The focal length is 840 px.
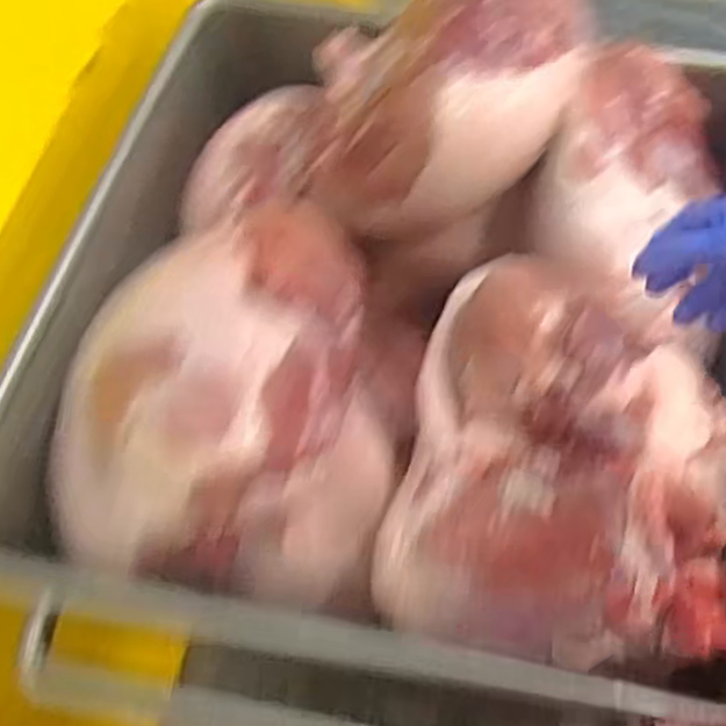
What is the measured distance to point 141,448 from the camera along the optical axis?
643 mm

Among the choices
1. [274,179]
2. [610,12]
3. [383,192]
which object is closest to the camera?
[383,192]

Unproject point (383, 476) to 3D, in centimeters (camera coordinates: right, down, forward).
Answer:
(2.2, 10.2, 79.4)

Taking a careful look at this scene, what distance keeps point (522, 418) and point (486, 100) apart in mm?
279

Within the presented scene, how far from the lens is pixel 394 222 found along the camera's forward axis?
0.834 m

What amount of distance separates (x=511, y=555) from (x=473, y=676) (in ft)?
0.287

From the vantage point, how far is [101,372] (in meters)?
0.669

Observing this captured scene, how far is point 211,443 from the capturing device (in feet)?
2.039

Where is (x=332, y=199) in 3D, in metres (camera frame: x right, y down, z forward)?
(-0.028, -0.160, 0.806)

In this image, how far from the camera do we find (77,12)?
182.3 centimetres

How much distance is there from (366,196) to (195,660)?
0.424m

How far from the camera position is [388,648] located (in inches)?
24.96

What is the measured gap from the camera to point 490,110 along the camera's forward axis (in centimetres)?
71.5

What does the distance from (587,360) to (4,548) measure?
0.471m

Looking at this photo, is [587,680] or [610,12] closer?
[587,680]

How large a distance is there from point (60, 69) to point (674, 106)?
4.985 feet

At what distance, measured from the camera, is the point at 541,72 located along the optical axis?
2.384ft

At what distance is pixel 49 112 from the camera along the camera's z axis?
1949 mm

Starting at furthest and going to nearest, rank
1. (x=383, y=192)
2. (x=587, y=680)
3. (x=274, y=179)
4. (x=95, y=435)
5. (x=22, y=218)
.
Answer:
(x=22, y=218) > (x=274, y=179) > (x=383, y=192) > (x=95, y=435) > (x=587, y=680)

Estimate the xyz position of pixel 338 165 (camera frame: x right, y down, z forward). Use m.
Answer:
(-0.021, -0.184, 0.770)

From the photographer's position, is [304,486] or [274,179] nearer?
[304,486]

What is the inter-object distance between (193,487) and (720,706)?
0.404 m
